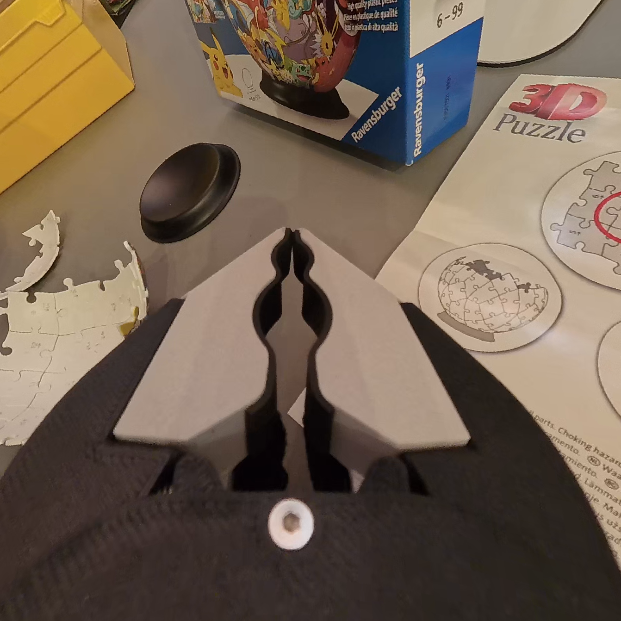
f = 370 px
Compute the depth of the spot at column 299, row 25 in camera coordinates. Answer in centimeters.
~16.9 centimeters

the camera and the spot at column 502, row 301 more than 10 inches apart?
no

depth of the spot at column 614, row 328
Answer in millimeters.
~134 millimeters

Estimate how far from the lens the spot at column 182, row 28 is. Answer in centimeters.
~41.7 centimeters

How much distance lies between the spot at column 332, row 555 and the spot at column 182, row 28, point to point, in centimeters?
~55.4 centimeters

